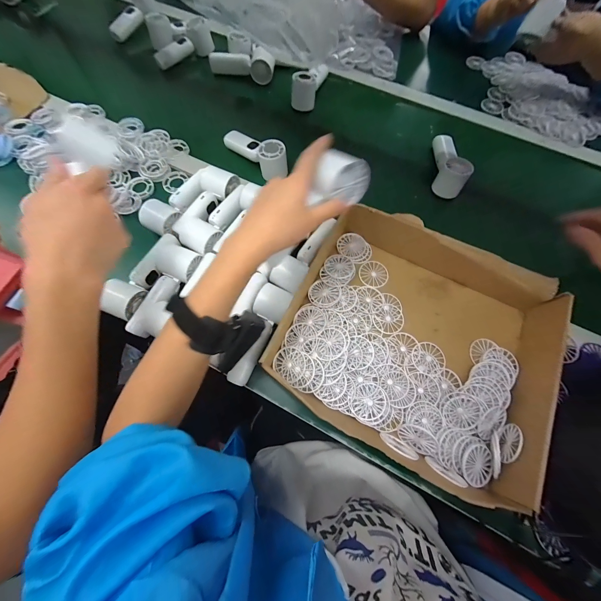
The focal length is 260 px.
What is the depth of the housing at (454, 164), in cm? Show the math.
Opposite edges: (449, 135), (448, 199)
Real span ≈ 12.9 cm
Span in the image = √((449 − 448)² + (199 − 135)²) = 64 px
Depth = focal length × real span ÷ span in the image = 260 × 12.9 ÷ 64 = 52.4 cm
